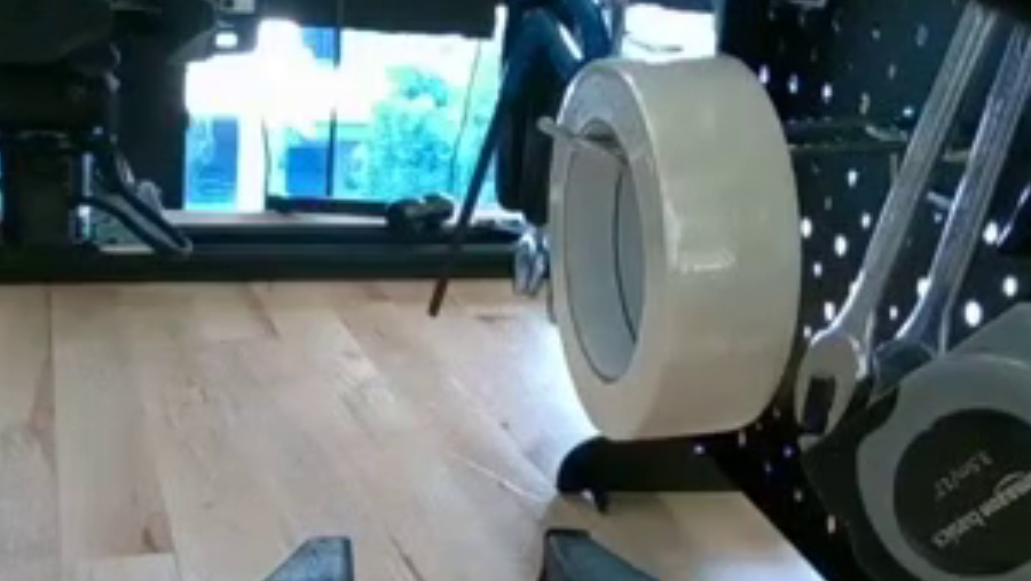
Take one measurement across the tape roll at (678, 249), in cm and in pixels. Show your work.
True size ≈ 10.5 cm
Opposite edges: (675, 63), (675, 434)
Size in pixels = 434 - 63 = 371 px
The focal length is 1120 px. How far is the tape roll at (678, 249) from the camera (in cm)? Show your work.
Distance from the camera = focal length * true size / size in pixels = 1120 * 10.5 / 371 = 31.7 cm
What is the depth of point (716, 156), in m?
0.299
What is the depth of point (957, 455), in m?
0.237
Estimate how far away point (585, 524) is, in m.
0.481
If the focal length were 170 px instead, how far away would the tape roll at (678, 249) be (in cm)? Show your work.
Distance from the camera = focal length * true size / size in pixels = 170 * 10.5 / 371 = 4.8 cm
